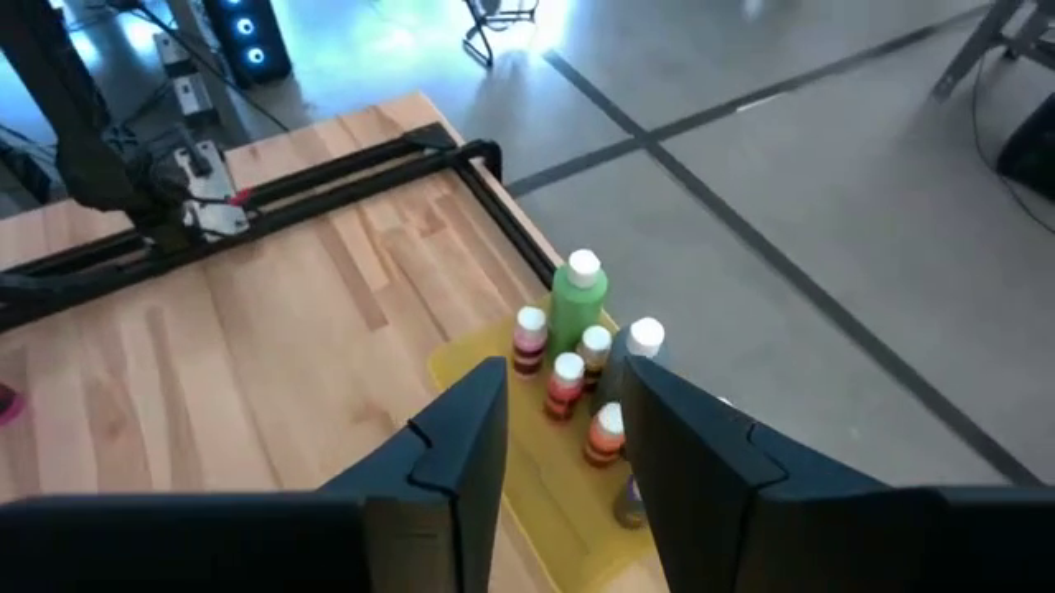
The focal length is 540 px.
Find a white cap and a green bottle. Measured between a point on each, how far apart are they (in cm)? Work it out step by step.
White cap: pixel (647, 328), depth: about 43.3 cm
Green bottle: pixel (581, 279), depth: about 47.4 cm
Gap across the image: about 6.4 cm
Depth gap = 47.4 - 43.3 = 4.1 cm
Distance = sqrt(gap across the image^2 + depth gap^2) = sqrt(6.4^2 + 4.1^2) = 7.6 cm
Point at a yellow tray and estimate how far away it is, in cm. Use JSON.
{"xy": [557, 493], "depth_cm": 51.3}
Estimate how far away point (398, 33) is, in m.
2.549
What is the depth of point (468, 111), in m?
2.218
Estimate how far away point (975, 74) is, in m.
2.528
